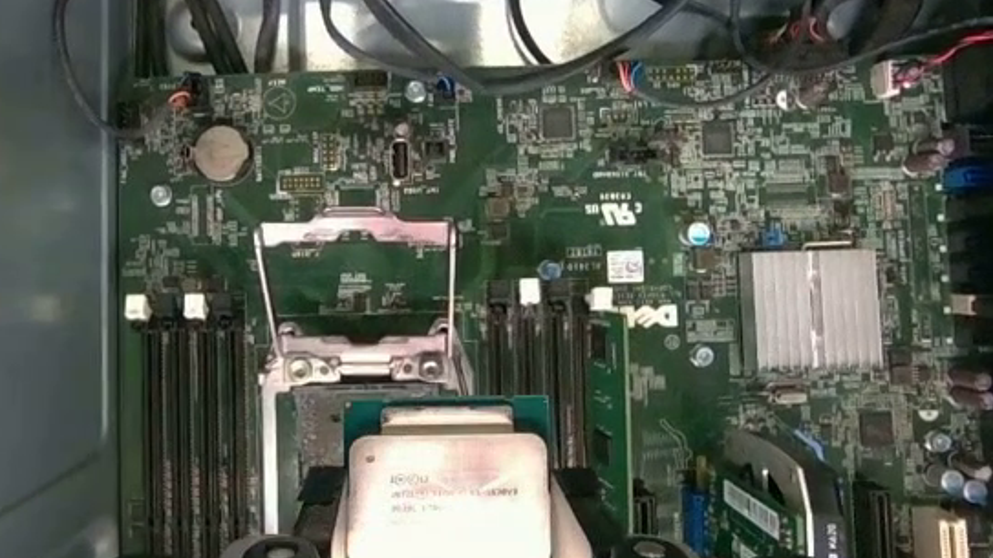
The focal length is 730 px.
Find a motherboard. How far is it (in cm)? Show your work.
Pixel: (714, 286)
Edge pixels: (121, 349), (955, 359)
Size in the image = sqrt((955 - 121)^2 + (359 - 349)^2) = 834 px
True size ≈ 30.0 cm
Distance from the camera = focal length * true size / size in the image = 730 * 30.0 / 834 = 26.3 cm
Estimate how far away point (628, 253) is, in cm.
26.2
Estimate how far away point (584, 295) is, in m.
0.255
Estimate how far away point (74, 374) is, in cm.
23.6
